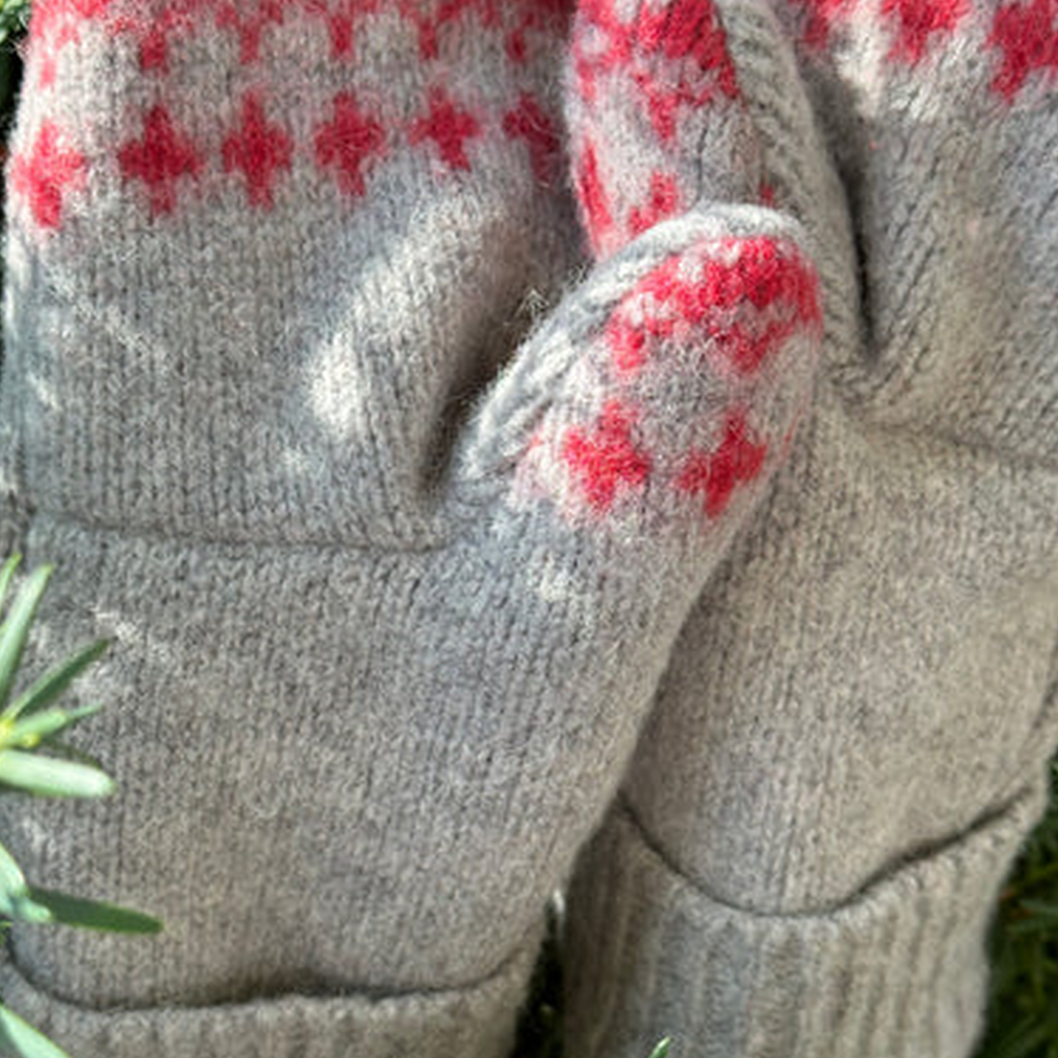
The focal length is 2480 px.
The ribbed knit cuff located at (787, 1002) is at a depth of 50 cm.
